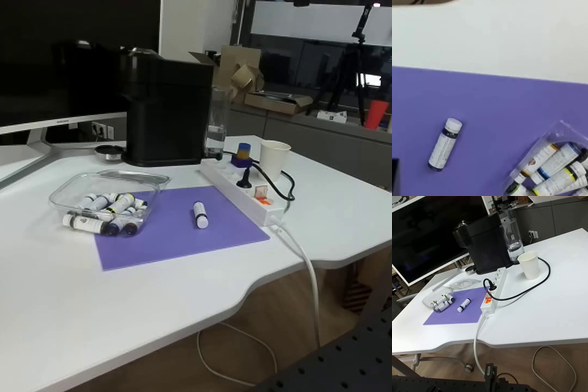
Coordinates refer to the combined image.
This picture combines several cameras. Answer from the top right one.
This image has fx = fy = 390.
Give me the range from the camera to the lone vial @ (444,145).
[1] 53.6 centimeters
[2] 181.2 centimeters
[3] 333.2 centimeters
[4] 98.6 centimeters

1

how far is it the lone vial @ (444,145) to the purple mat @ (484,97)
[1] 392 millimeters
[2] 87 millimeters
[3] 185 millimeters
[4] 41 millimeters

2

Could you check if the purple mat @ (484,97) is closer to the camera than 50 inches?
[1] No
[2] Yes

2

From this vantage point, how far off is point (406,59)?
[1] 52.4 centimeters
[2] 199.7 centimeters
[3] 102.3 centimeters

1

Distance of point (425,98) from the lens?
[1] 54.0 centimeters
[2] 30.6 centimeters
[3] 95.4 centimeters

1

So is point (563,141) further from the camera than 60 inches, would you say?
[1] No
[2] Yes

1

